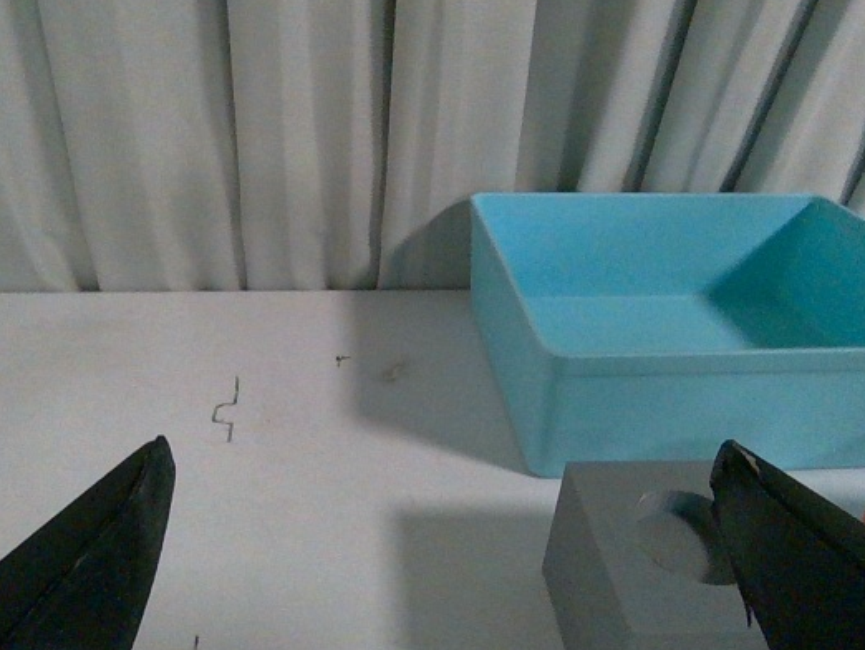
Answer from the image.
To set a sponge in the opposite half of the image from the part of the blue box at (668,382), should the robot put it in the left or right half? left
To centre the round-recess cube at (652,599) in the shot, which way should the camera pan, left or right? right
